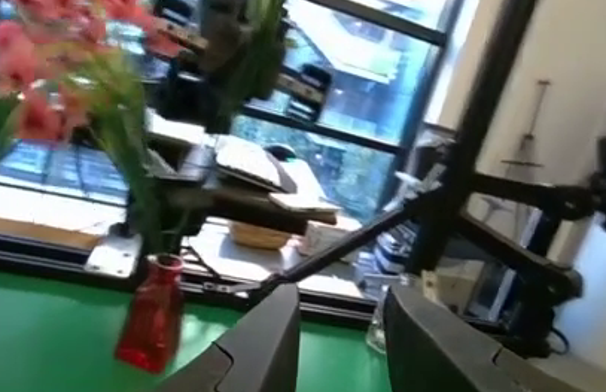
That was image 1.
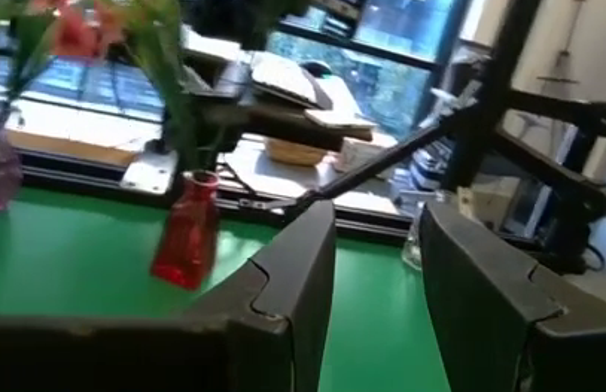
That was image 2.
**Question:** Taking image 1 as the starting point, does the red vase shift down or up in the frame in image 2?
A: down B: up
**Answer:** B

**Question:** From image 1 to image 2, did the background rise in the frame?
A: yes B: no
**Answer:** A

